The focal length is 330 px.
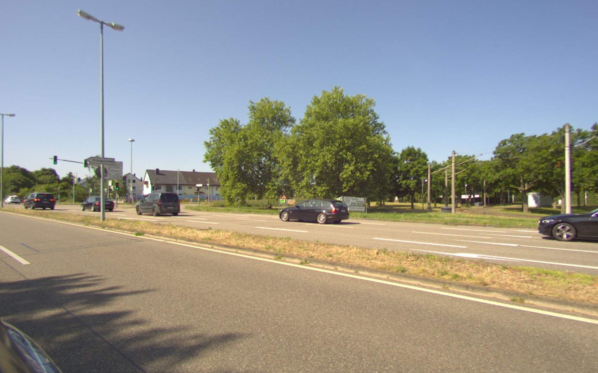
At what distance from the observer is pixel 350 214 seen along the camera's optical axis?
18234 mm

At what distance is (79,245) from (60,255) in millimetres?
1507

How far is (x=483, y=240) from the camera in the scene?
11.3 meters

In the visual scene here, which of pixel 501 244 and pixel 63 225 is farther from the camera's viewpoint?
pixel 63 225

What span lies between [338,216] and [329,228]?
2.54 m

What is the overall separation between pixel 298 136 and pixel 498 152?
2644 centimetres

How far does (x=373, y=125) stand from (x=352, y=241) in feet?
98.5

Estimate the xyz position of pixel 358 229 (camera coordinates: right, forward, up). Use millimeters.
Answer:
(2788, 15452, -1957)

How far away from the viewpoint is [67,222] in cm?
1718

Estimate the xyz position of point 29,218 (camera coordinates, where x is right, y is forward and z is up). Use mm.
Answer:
(-17918, 21264, -2066)

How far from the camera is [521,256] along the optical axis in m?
7.92

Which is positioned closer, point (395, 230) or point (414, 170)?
point (395, 230)

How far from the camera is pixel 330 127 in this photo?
113 ft

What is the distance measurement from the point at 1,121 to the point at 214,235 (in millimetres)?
39696

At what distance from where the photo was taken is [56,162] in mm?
43848

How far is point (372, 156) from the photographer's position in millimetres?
35552

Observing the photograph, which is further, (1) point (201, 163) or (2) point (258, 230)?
(1) point (201, 163)

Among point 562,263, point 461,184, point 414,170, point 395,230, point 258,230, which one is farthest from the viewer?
point 461,184

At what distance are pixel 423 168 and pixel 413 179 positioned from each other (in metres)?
7.05

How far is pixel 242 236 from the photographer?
399 inches

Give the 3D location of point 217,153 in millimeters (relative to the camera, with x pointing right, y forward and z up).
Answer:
(-12740, 50896, 5108)

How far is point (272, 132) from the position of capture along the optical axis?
49.2 metres

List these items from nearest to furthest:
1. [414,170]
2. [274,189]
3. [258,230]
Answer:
[258,230] < [274,189] < [414,170]
